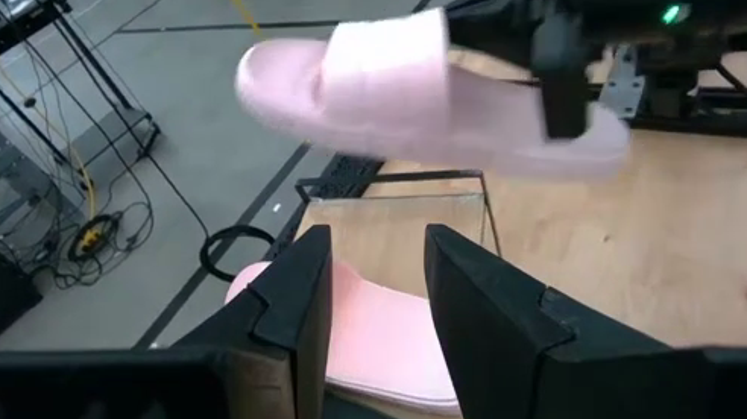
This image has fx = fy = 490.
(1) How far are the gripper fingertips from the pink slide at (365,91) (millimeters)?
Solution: 175
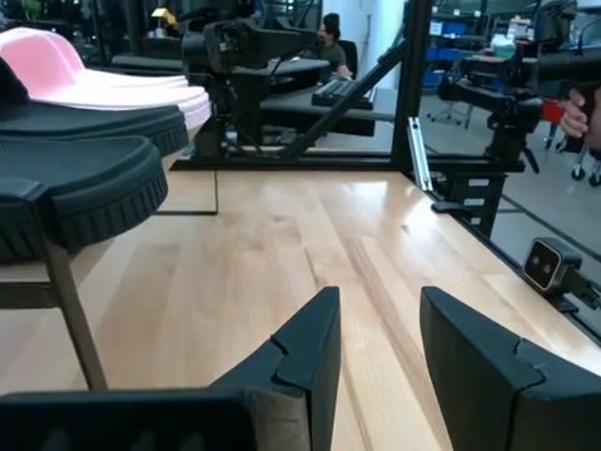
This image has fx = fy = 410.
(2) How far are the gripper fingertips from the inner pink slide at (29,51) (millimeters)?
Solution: 356
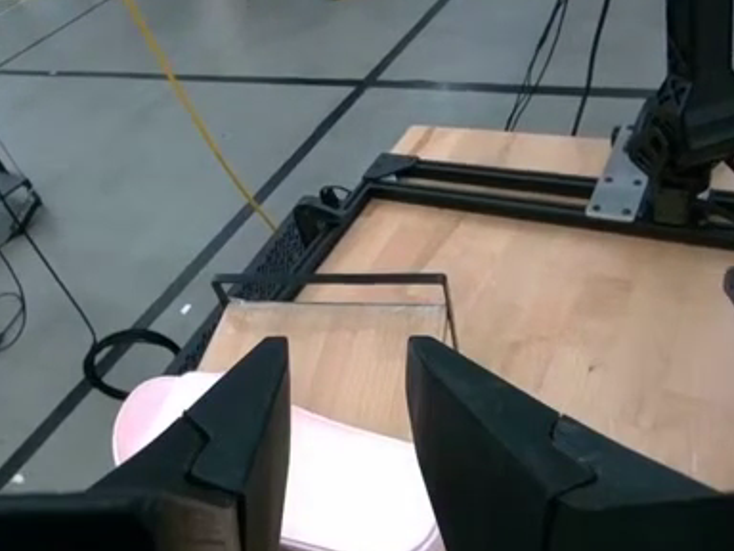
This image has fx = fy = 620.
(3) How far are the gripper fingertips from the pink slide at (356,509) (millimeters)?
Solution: 442
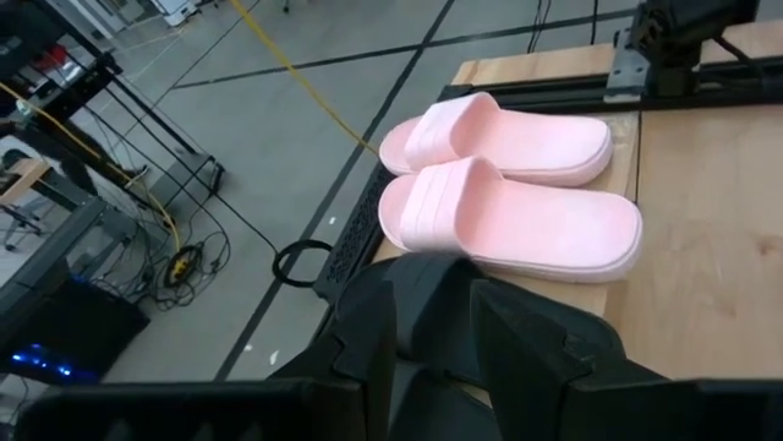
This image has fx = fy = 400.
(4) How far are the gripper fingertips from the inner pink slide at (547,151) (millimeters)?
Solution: 319
